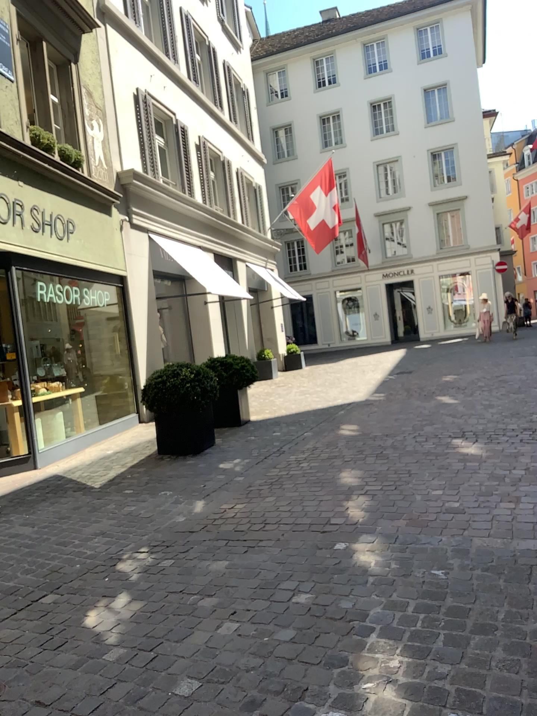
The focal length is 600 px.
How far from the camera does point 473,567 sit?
2.88 m

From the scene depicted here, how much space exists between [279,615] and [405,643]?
0.59 meters

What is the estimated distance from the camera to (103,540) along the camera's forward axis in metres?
4.00

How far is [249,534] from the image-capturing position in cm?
377

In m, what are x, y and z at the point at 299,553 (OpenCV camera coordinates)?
(0.16, 1.10, 3.33)

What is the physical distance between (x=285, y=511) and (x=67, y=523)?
1.63 m

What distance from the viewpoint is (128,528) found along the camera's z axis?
13.7 ft

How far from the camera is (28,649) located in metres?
2.67

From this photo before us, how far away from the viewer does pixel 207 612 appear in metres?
2.75

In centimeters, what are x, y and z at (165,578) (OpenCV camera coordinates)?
(-56, 120, 323)

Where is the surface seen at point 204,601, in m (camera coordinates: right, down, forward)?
(-0.31, 1.18, 2.88)

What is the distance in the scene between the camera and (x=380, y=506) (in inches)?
157

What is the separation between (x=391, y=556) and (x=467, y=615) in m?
0.70

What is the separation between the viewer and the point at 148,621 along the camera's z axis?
108 inches

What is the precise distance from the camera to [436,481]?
173 inches
